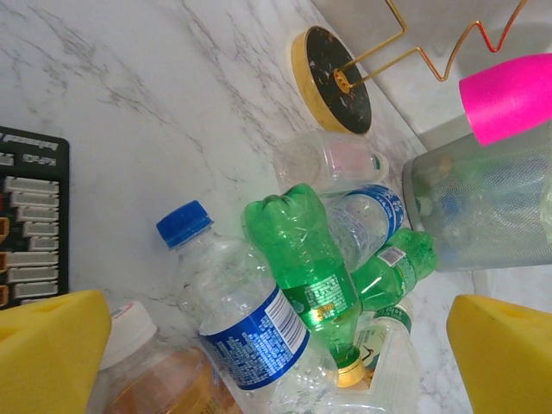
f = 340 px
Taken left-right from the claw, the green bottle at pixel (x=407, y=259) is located 132mm to the right.
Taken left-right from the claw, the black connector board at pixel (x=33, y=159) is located 118mm to the left.
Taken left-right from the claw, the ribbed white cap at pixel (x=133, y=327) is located 66mm to the left.
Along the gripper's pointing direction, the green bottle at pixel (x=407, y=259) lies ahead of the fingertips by 210mm.
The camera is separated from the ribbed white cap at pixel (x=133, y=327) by 153mm.
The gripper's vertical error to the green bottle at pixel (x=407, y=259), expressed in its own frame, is 147mm down.
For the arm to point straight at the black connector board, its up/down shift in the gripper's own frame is 13mm up.
